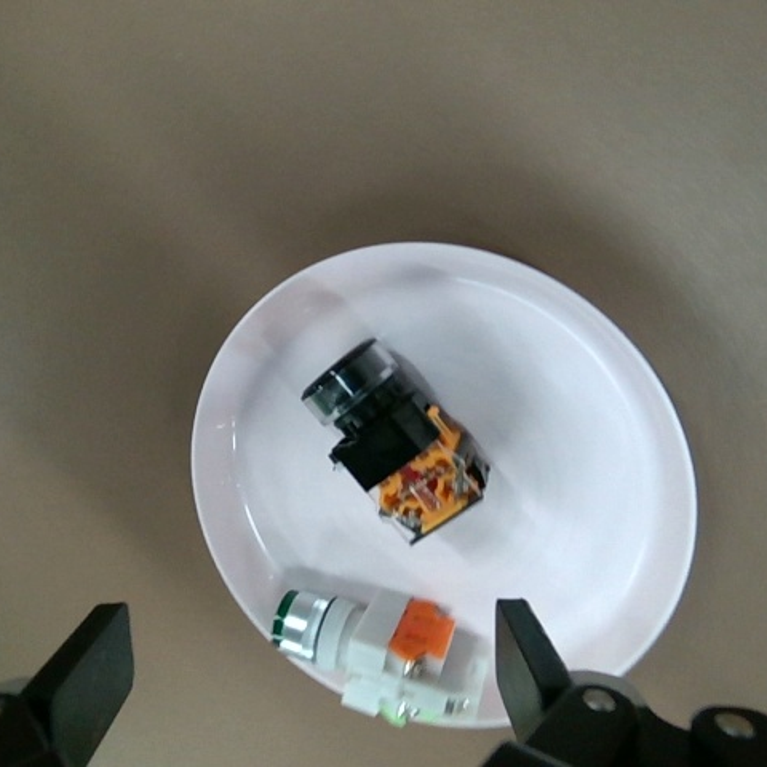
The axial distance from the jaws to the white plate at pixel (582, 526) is 5.9 cm.
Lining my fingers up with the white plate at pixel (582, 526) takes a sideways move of 9.4 cm right.
